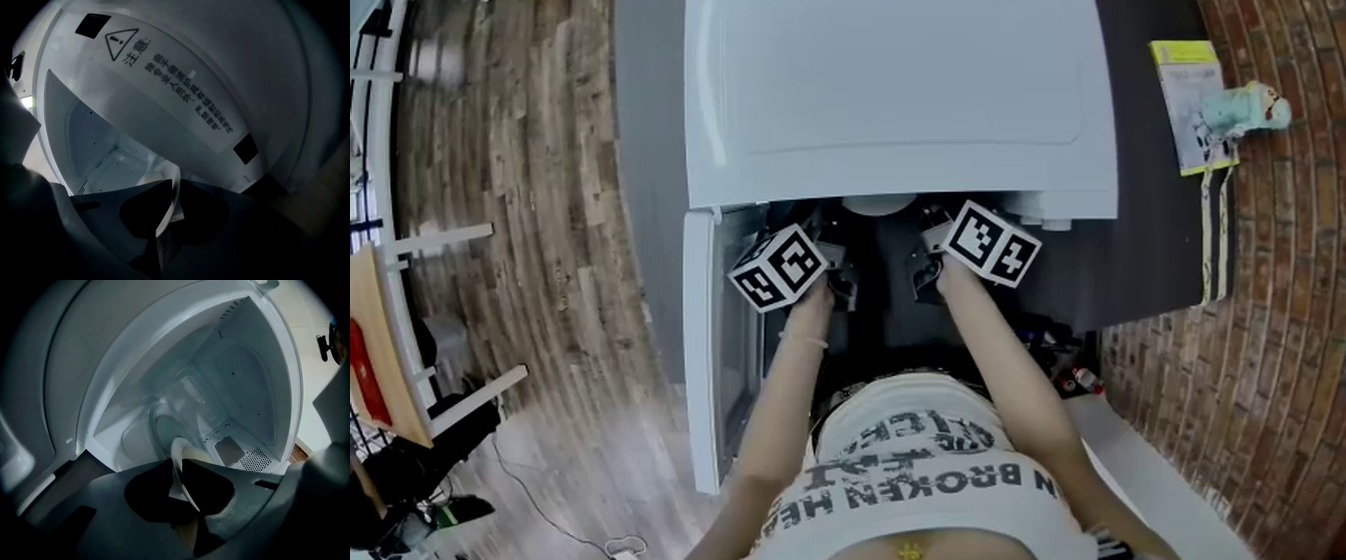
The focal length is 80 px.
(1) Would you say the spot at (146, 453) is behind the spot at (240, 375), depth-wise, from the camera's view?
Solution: no
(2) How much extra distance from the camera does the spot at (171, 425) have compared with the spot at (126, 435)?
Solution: 13.4 centimeters
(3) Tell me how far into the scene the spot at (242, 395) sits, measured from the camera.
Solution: 16.3 centimeters
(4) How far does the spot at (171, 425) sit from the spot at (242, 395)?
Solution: 19.9 centimeters
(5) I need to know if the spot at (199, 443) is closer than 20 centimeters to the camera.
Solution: no
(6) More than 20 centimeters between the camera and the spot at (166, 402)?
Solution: yes
